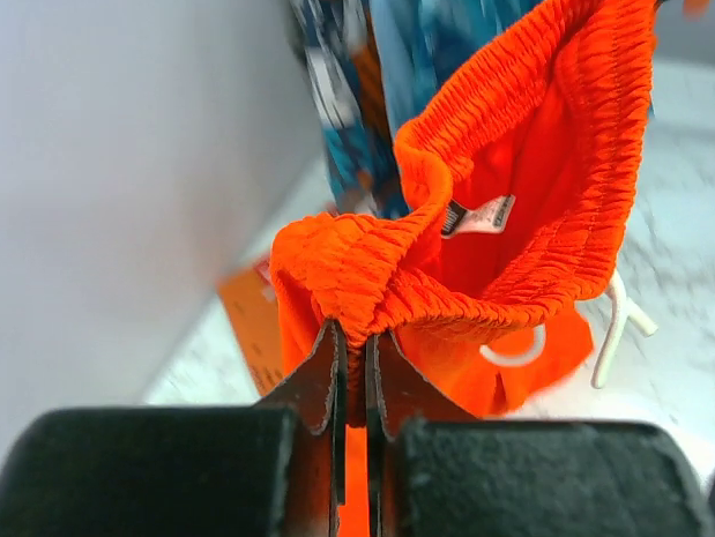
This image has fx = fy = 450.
Operator: Estimate the distance from the camera to the surface at (406, 97).
A: 205 mm
B: 416 mm
C: 841 mm
Robot: B
Operator: Where along the depth axis is the surface at (694, 362), counting from the camera?
A: 1133 mm
B: 519 mm
C: 2473 mm
D: 238 mm
Robot: B
Operator: Can you estimate how far the surface at (406, 97) is from the surface at (12, 94)?
A: 230 mm
B: 399 mm
C: 132 mm
Robot: B
Operator: Distance of the surface at (49, 183) from the lens?
A: 1111 mm
B: 521 mm
Robot: B
Operator: Tell me the distance from the viewpoint to the surface at (238, 82).
A: 674 mm
B: 1475 mm
Robot: A
Operator: Tell me how far into the scene the surface at (76, 252) sits, measured from the camera.
A: 1058 mm
B: 576 mm
Robot: B
Operator: The surface at (400, 300) — depth?
A: 308 mm
B: 201 mm
C: 131 mm
D: 86 mm
Robot: C
Operator: From the viewpoint of this shot, is the surface at (12, 94) under 700 mm away?
A: Yes
B: No
Robot: A
